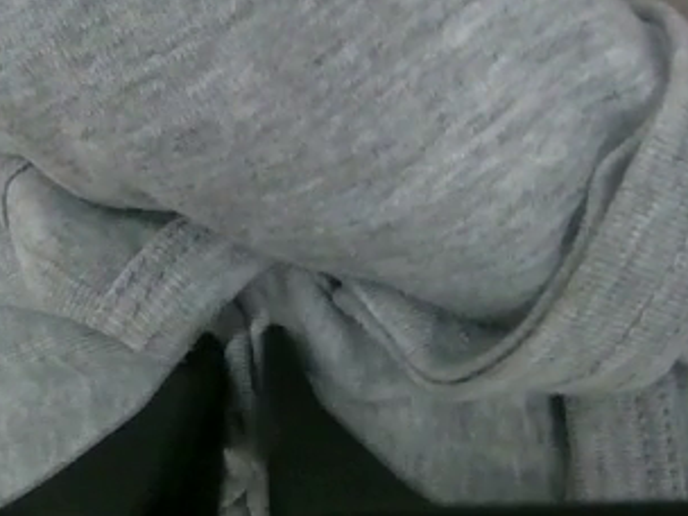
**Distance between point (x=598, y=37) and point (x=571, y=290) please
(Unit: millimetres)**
29 mm

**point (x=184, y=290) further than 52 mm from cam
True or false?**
true

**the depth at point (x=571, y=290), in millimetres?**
104 mm

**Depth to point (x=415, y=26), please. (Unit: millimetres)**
100 mm

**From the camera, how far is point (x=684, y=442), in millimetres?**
121 mm

